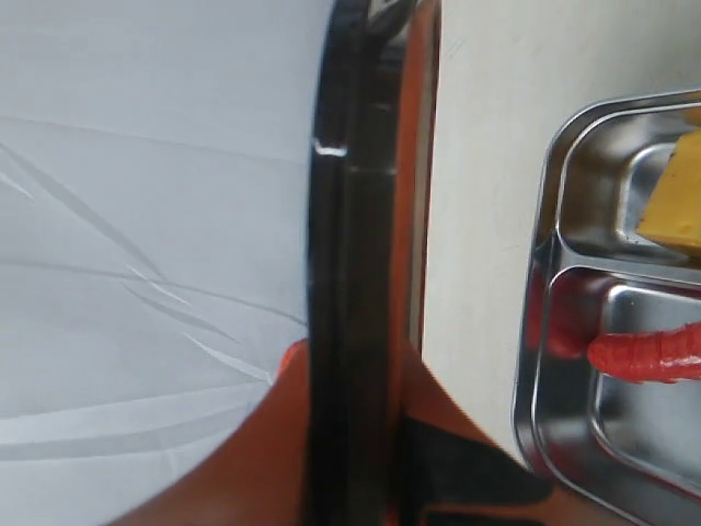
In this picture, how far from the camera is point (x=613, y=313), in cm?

34.3 centimeters

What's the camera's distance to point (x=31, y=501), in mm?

486 millimeters

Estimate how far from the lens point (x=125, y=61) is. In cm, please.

52.2 centimeters

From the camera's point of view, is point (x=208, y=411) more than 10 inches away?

Yes

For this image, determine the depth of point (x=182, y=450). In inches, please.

22.2 inches

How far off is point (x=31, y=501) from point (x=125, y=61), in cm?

41.2 centimeters

